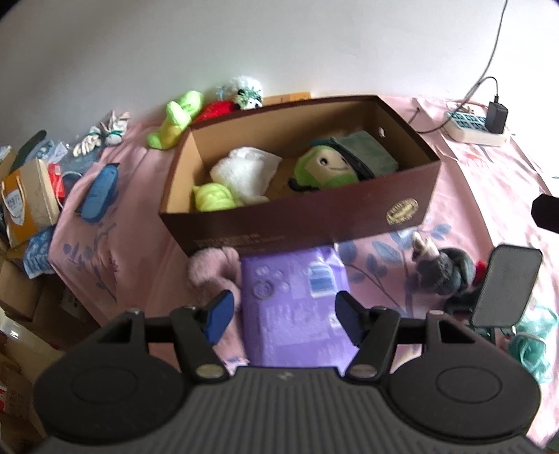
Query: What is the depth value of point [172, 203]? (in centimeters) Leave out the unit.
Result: 28.7
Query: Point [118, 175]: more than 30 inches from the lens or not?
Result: No
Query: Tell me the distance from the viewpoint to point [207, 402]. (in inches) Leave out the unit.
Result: 1.9
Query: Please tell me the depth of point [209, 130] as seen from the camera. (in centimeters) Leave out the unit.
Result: 38.9
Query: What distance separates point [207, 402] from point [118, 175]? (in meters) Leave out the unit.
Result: 0.650
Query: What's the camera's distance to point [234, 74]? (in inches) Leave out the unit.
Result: 22.9
